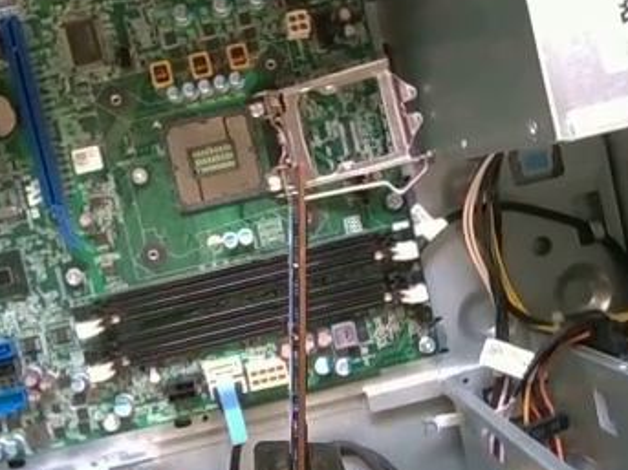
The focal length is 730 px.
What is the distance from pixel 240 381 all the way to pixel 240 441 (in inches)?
1.10

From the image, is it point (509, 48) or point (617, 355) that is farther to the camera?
point (617, 355)

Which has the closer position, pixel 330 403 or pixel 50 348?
pixel 50 348

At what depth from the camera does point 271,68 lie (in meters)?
0.340

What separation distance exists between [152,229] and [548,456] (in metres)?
0.194

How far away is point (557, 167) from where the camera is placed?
1.228ft

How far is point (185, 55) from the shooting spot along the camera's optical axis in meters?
0.336

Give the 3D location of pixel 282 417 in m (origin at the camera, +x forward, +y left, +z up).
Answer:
(0.361, 0.016, -0.092)

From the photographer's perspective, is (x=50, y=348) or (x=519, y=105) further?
(x=50, y=348)

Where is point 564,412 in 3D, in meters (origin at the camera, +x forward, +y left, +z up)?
(0.346, -0.116, -0.083)

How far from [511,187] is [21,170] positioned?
0.783 ft

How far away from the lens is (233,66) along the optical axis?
335 millimetres

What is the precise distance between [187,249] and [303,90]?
0.092 m

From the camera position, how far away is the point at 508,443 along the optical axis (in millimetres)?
302

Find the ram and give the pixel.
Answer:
(295, 346)

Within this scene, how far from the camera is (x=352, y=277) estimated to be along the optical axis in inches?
13.65

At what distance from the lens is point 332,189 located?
0.346 meters

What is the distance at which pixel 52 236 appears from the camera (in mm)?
331
